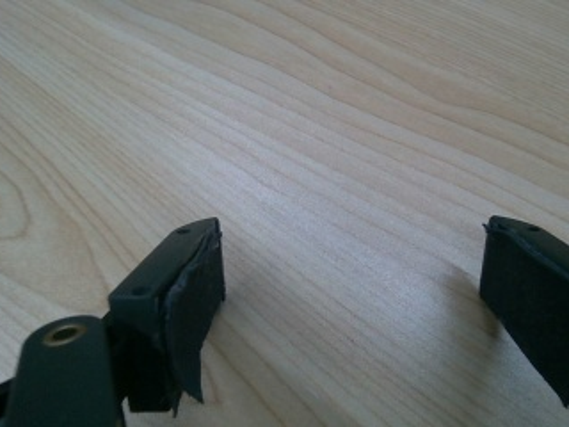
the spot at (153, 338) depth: 6 cm
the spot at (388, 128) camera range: 13 cm
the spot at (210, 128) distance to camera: 13 cm
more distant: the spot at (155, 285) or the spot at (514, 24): the spot at (514, 24)
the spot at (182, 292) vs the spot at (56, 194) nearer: the spot at (182, 292)
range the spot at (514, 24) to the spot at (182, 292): 17 cm
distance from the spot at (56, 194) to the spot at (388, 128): 11 cm
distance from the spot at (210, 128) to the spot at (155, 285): 8 cm
